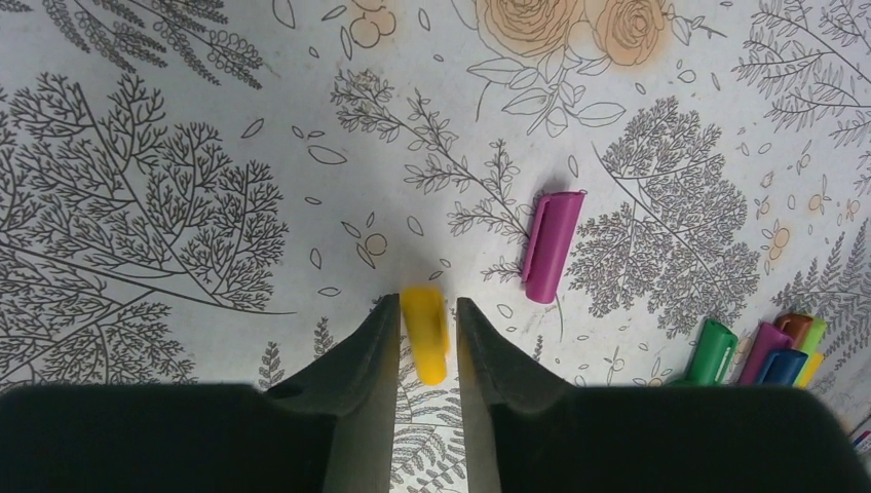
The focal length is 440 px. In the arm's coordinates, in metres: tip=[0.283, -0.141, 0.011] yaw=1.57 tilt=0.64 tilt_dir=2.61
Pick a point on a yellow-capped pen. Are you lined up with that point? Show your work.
Yellow-capped pen: pixel (421, 300)
Where the gripper would land if lowered vertically: (428, 303)
Gap right in the image: about -0.002 m
Gap up in the image: about 0.002 m
Image right, in the arm's axes = (cos(yaw), sin(yaw)) = (cos(1.57), sin(1.57)) = (0.001, 1.000)
Image up, in the arm's axes = (-sin(yaw), cos(yaw)) = (-1.000, 0.001)
Move = gap right * image right + gap up * image up = -0.002 * (0.001, 1.000) + 0.002 * (-1.000, 0.001) = (-0.002, -0.002) m
New position = tip + move = (0.283, -0.141) + (-0.002, -0.002) = (0.281, -0.143) m
Length of the move = sqrt((-0.002)^2 + (-0.002)^2) = 0.003 m
Lined up (within 0.02 m)? 0.003 < 0.02, so yes
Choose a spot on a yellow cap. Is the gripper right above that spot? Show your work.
Yellow cap: pixel (815, 359)
Where the gripper would land if lowered vertically: (428, 303)
Gap right in the image: about 0.223 m
Gap up in the image: about -0.068 m
Image right, in the arm's axes = (cos(yaw), sin(yaw)) = (cos(1.57), sin(1.57)) = (0.001, 1.000)
Image up, in the arm's axes = (-sin(yaw), cos(yaw)) = (-1.000, 0.001)
Move = gap right * image right + gap up * image up = 0.223 * (0.001, 1.000) + (-0.068) * (-1.000, 0.001) = (0.068, 0.223) m
New position = tip + move = (0.283, -0.141) + (0.068, 0.223) = (0.351, 0.082) m
Length of the move = sqrt(0.068^2 + 0.223^2) = 0.233 m
Lined up (within 0.02 m)? 0.233 >= 0.02, so no
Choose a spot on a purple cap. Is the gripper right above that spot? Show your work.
Purple cap: pixel (558, 211)
Where the gripper would land if lowered vertically: (428, 303)
Gap right in the image: about 0.046 m
Gap up in the image: about 0.030 m
Image right, in the arm's axes = (cos(yaw), sin(yaw)) = (cos(1.57), sin(1.57)) = (0.001, 1.000)
Image up, in the arm's axes = (-sin(yaw), cos(yaw)) = (-1.000, 0.001)
Move = gap right * image right + gap up * image up = 0.046 * (0.001, 1.000) + 0.030 * (-1.000, 0.001) = (-0.030, 0.046) m
New position = tip + move = (0.283, -0.141) + (-0.030, 0.046) = (0.253, -0.095) m
Length of the move = sqrt((-0.030)^2 + 0.046^2) = 0.055 m
Lined up (within 0.02 m)? 0.055 >= 0.02, so no
